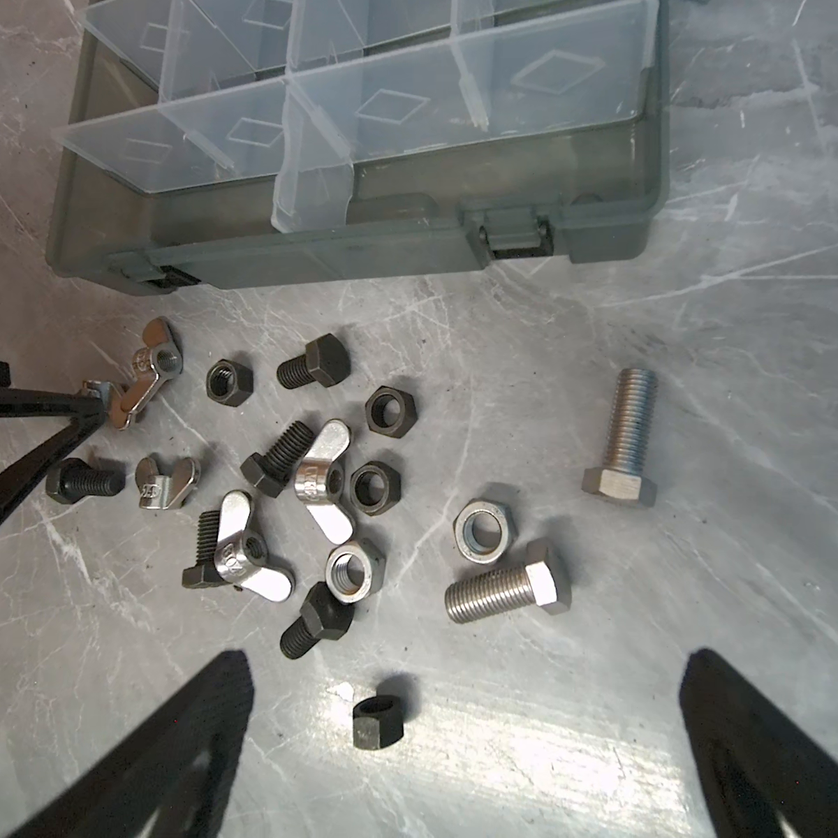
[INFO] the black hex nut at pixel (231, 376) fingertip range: 21.6 cm
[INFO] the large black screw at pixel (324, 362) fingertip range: 15.7 cm
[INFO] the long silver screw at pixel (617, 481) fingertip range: 9.8 cm
